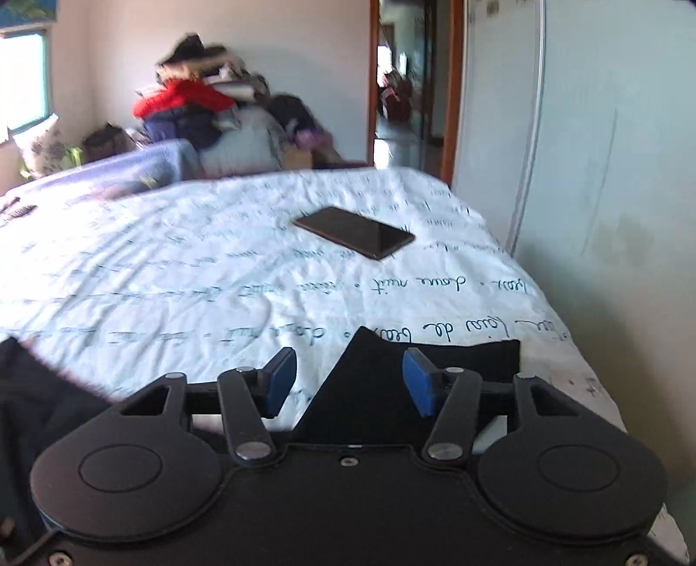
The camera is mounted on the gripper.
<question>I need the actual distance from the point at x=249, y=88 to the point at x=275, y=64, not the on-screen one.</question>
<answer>approximately 0.36 metres</answer>
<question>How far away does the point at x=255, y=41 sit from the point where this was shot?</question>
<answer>approximately 1.85 metres</answer>
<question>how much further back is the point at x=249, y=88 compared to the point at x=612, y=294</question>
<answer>approximately 1.45 metres</answer>
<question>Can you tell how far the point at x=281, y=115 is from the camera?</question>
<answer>approximately 2.03 metres</answer>
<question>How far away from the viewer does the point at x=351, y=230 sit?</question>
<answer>approximately 0.45 metres</answer>
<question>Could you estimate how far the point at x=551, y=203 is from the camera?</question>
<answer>approximately 0.59 metres</answer>
